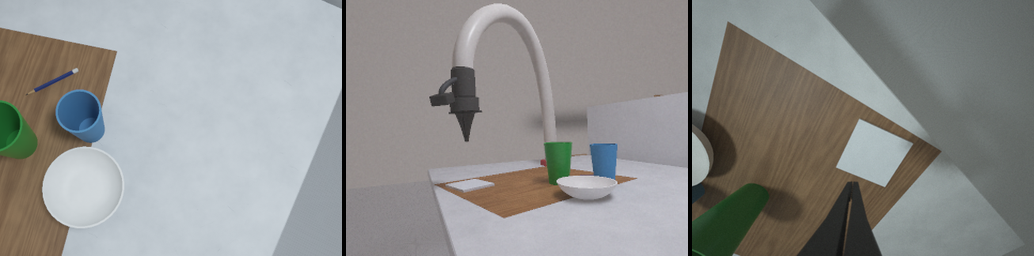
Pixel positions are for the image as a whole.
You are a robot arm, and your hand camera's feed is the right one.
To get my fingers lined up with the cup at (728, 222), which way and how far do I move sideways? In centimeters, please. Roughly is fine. left by 18 centimeters
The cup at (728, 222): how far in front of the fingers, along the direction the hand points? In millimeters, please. ~55 millimeters
